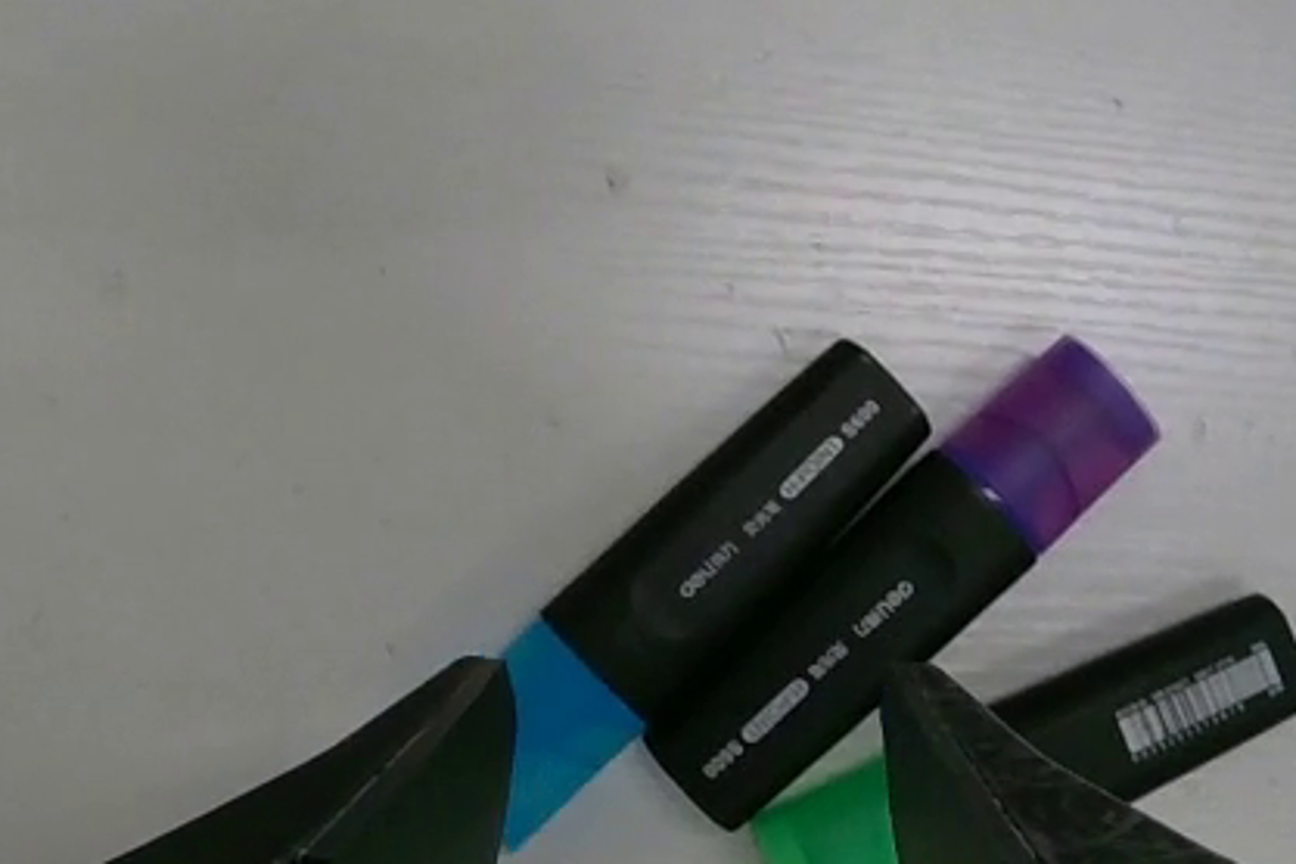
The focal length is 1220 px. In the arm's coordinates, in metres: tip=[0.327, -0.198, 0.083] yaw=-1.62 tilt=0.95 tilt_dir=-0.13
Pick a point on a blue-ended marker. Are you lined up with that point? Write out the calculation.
Blue-ended marker: pixel (641, 626)
Where the gripper would land, going straight down: (670, 665)
Error right in the image ~ -0.004 m
Error up in the image ~ 0.007 m
Image right, in the arm's axes = (cos(yaw), sin(yaw)) = (cos(-1.62), sin(-1.62)) = (-0.049, -0.999)
Image up, in the arm's axes = (-sin(yaw), cos(yaw)) = (0.999, -0.049)
Move = error right * image right + error up * image up = -0.004 * (-0.049, -0.999) + 0.007 * (0.999, -0.049) = (0.007, 0.004) m
Target = tip + move = (0.327, -0.198) + (0.007, 0.004) = (0.334, -0.194) m
Length of the move = sqrt(0.007**2 + 0.004**2) = 0.008 m
Lined up (within 0.02 m)? 0.008 < 0.02, so yes
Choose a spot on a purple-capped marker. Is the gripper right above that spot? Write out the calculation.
Purple-capped marker: pixel (971, 517)
Where the gripper would land, going straight down: (670, 665)
Error right in the image ~ 0.052 m
Error up in the image ~ 0.025 m
Image right, in the arm's axes = (cos(yaw), sin(yaw)) = (cos(-1.62), sin(-1.62)) = (-0.049, -0.999)
Image up, in the arm's axes = (-sin(yaw), cos(yaw)) = (0.999, -0.049)
Move = error right * image right + error up * image up = 0.052 * (-0.049, -0.999) + 0.025 * (0.999, -0.049) = (0.022, -0.053) m
Target = tip + move = (0.327, -0.198) + (0.022, -0.053) = (0.349, -0.251) m
Length of the move = sqrt(0.022**2 + (-0.053)**2) = 0.057 m
Lined up (within 0.02 m)? 0.057 >= 0.02, so no
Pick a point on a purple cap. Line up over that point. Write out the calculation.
Purple cap: pixel (1055, 439)
Where the gripper would land, going straight down: (670, 665)
Error right in the image ~ 0.067 m
Error up in the image ~ 0.038 m
Image right, in the arm's axes = (cos(yaw), sin(yaw)) = (cos(-1.62), sin(-1.62)) = (-0.049, -0.999)
Image up, in the arm's axes = (-sin(yaw), cos(yaw)) = (0.999, -0.049)
Move = error right * image right + error up * image up = 0.067 * (-0.049, -0.999) + 0.038 * (0.999, -0.049) = (0.035, -0.069) m
Target = tip + move = (0.327, -0.198) + (0.035, -0.069) = (0.362, -0.267) m
Length of the move = sqrt(0.035**2 + (-0.069)**2) = 0.077 m
Lined up before moving (within 0.02 m)? 0.077 >= 0.02, so no
